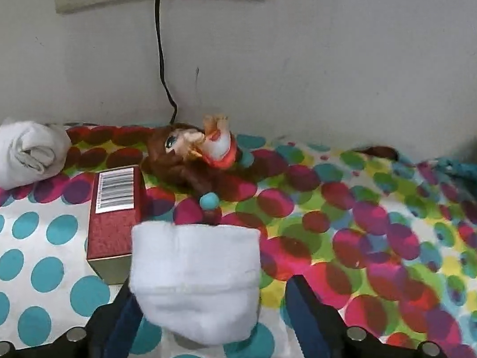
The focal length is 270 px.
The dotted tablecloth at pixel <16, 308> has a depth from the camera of 123 millimetres.
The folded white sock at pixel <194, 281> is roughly 48 millimetres across.
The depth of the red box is 131 millimetres.
